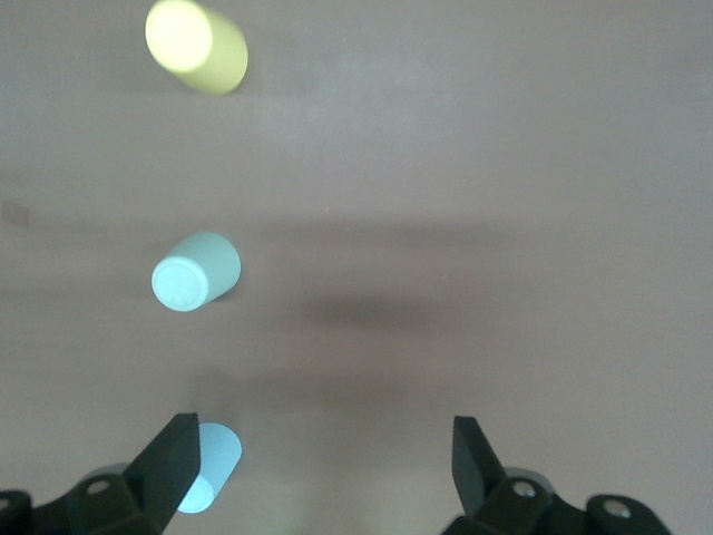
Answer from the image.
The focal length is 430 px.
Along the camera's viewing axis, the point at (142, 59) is 0.441 m out.
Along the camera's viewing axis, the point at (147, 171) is 0.470 m out.
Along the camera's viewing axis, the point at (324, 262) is 0.495 m out.
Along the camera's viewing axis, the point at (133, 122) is 0.457 m out.
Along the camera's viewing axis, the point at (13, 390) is 0.544 m out.
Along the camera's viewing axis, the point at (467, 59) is 0.436 m out.
